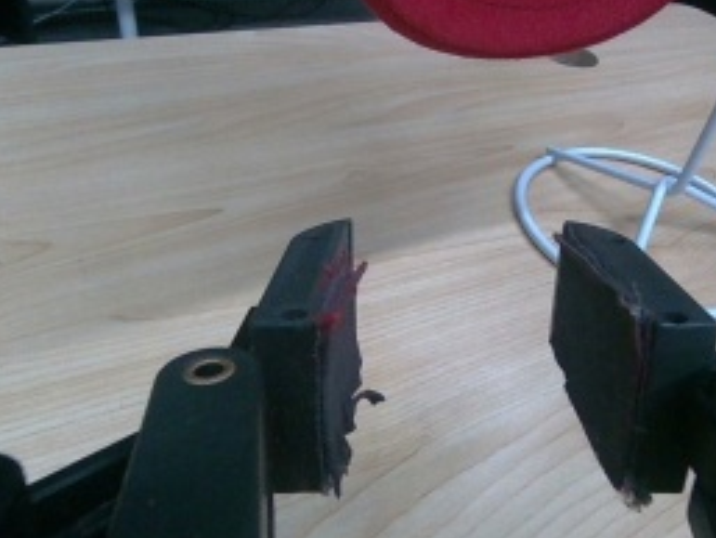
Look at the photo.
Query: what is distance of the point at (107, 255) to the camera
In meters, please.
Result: 0.26
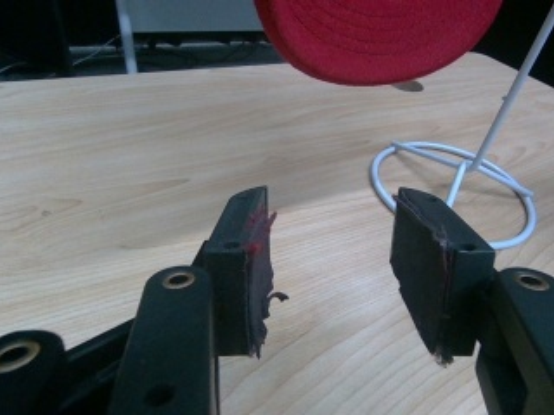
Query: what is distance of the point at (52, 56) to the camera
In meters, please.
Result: 1.40
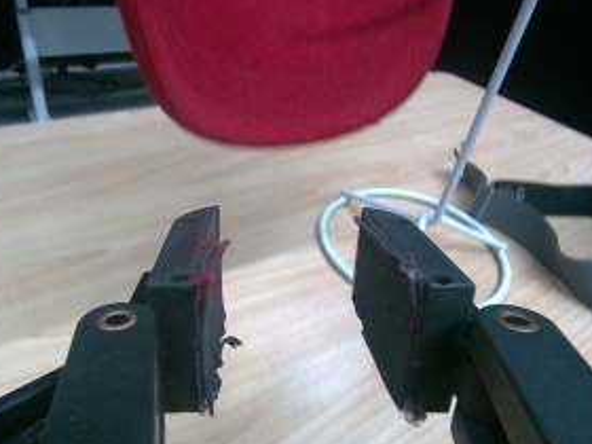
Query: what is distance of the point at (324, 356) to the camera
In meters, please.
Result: 0.25
